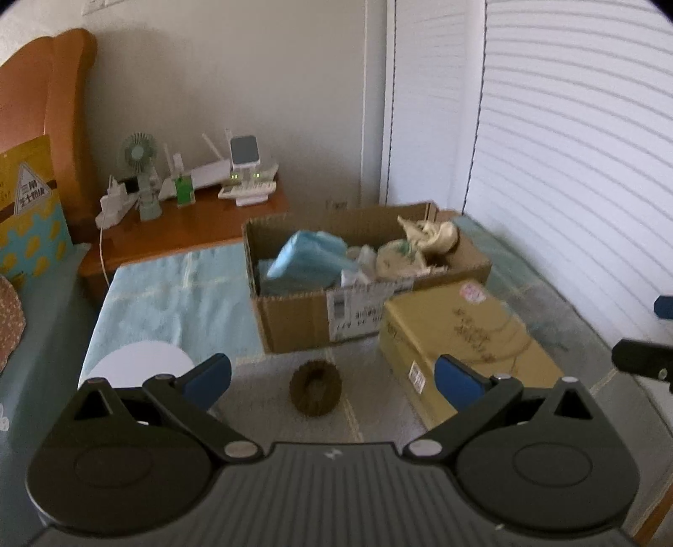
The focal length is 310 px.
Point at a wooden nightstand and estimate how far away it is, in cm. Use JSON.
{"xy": [209, 223], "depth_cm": 60.8}
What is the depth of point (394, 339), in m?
0.24
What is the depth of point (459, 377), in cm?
11.1
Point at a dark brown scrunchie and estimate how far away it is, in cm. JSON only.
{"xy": [314, 371], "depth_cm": 24.4}
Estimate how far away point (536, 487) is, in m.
0.04
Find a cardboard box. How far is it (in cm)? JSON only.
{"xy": [457, 319], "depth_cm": 22.2}
